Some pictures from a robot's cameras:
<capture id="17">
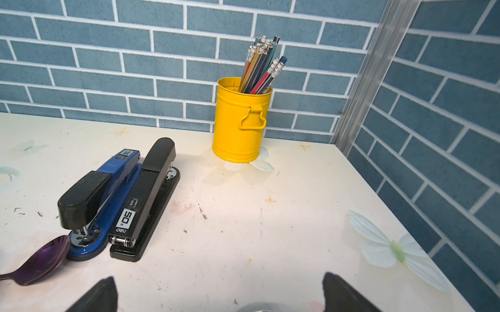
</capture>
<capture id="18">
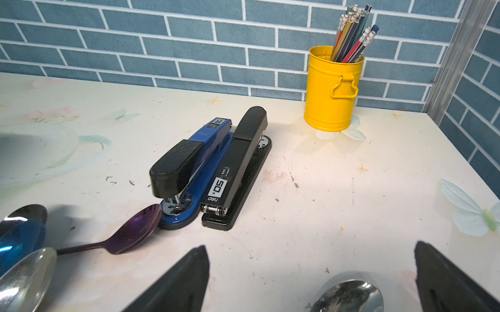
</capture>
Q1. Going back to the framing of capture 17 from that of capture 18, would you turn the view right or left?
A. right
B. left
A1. A.

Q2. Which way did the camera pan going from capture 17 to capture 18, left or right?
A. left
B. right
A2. A.

